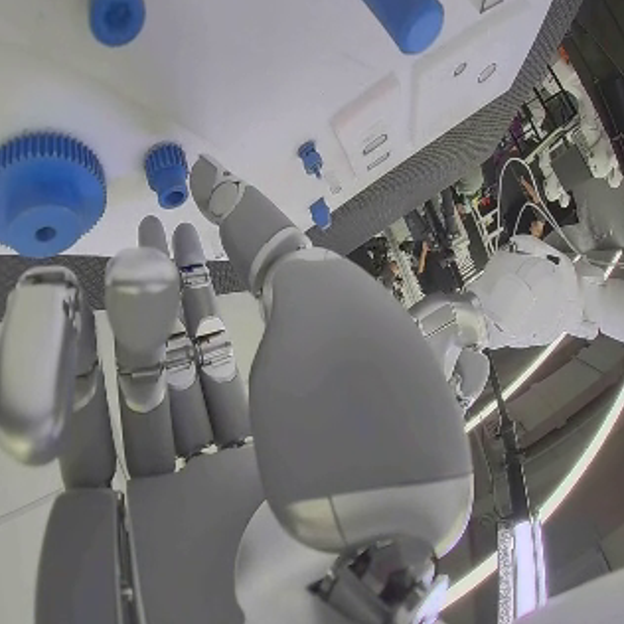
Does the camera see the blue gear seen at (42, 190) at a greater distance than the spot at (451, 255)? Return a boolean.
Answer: false
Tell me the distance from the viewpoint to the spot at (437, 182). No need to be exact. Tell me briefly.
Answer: The estimated depth of the spot at (437, 182) from the camera is 51 centimeters.
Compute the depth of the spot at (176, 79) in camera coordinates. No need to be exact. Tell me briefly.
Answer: From the viewpoint of this photo, the spot at (176, 79) is 8 centimeters away.
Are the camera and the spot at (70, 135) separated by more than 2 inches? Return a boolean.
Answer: true
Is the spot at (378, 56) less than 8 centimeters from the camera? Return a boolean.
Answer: false
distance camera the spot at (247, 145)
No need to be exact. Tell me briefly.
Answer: The spot at (247, 145) lies at roughly 15 centimeters from the camera.
